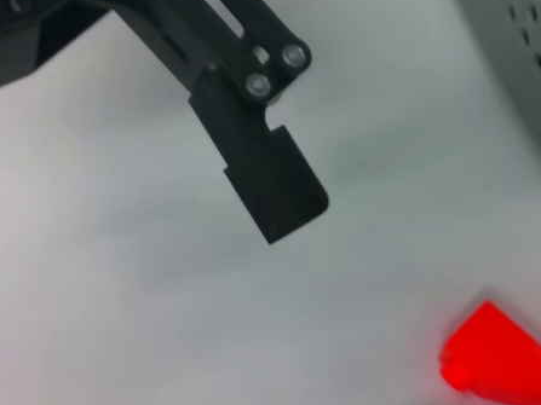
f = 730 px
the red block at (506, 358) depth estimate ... 0.198 metres
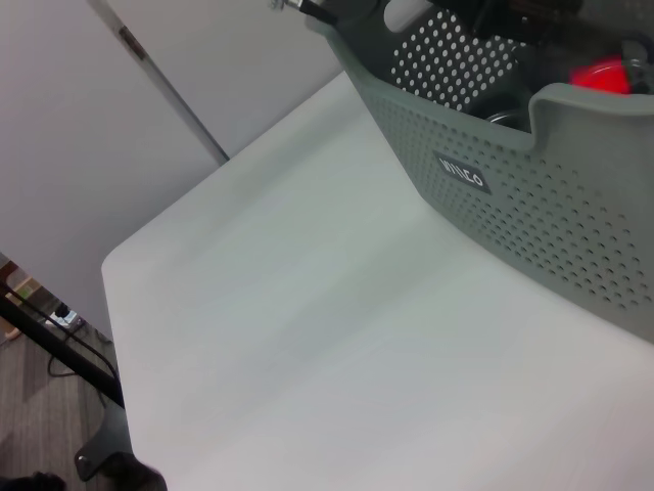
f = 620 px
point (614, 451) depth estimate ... 0.334 metres
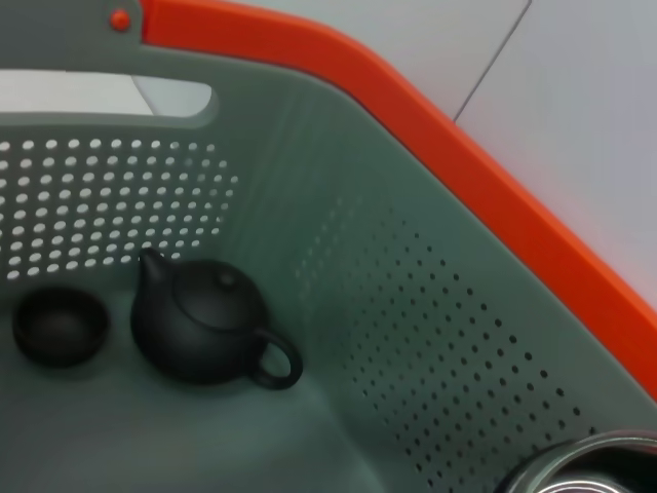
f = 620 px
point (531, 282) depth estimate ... 0.281 metres
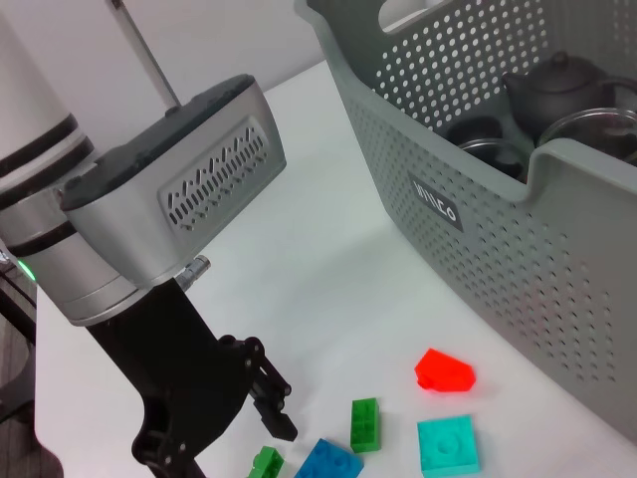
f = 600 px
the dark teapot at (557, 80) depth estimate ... 0.505 metres
